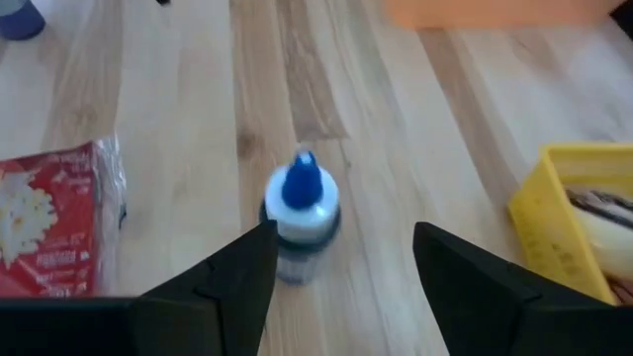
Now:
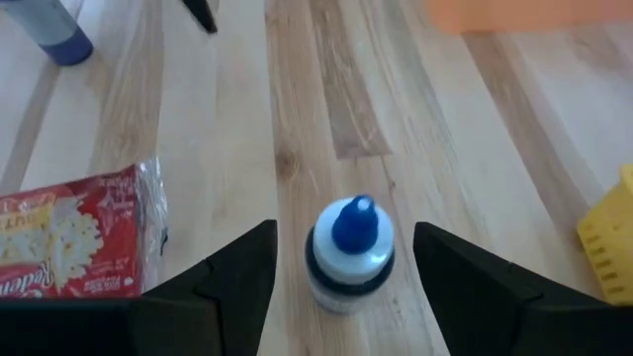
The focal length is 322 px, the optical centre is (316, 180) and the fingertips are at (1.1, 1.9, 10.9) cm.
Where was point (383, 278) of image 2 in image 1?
[332, 234]
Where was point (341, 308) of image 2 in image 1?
[295, 271]
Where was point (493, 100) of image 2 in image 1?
[442, 90]
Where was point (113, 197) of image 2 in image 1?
[68, 173]
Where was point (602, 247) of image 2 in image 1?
[526, 219]
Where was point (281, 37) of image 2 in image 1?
[245, 24]
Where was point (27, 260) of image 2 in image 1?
out of view
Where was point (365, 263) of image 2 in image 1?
[311, 217]
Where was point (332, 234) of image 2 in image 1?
[281, 193]
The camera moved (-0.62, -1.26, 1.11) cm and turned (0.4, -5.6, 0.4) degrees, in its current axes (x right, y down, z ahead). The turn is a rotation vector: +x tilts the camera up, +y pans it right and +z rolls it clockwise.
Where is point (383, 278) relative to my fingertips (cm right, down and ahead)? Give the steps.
In image 1: (332, 234)
Lens distortion: small
Without the rotation = (332, 234) rotated by (-0.4, 5.6, -0.4) degrees = (364, 237)
Parallax in y = 237 - 278 = -41 px
Pixels from centre = 237 - 180 = 57 px
Depth = (focal length × move down - pixels from centre × move ahead) / parallax = (322 × (-1.26) - 57 × 1.11) / (-41) = (-405.72 - 63.27) / (-41) = -468.99 / (-41) = 11.4 cm
Right of the camera = (x - centre x) × depth / focal length = (383 - 316) × 11.4 / 322 = 2.4 cm
Down from the camera = (y - centre y) × depth / focal length = (278 - 180) × 11.4 / 322 = 3.5 cm
From the fingertips = (right, down, depth) - fingertips = (2.4, 3.5, 11.4) - (1.1, 1.9, 10.9) = (1.3, 1.6, 0.5) cm
Between the fingers? maybe
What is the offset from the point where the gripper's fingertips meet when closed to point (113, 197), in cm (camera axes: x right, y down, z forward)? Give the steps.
In image 1: (68, 173)
Lens distortion: small
Without the rotation = (68, 173) rotated by (-0.4, 5.6, -0.4) degrees = (115, 177)
Parallax in y = 177 - 197 = -20 px
Pixels from centre = 177 - 180 = -3 px
Depth = (focal length × move down - pixels from centre × move ahead) / parallax = (322 × (-1.26) - (-3) × 1.11) / (-20) = (-405.72 - (-3.33)) / (-20) = -402.39 / (-20) = 20.1 cm
Right of the camera ≈ -12.9 cm
Down from the camera ≈ 1.1 cm
From the fingertips = (right, down, depth) - fingertips = (-12.9, 1.1, 20.1) - (1.1, 1.9, 10.9) = (-14.0, -0.8, 9.2) cm
Between the fingers? no
